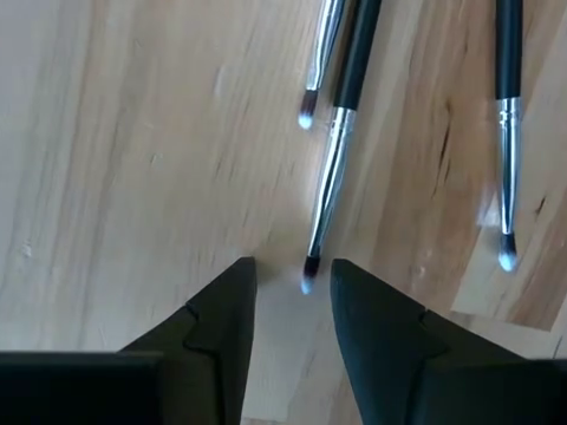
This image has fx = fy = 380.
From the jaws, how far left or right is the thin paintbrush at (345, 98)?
0.012 meters to the right
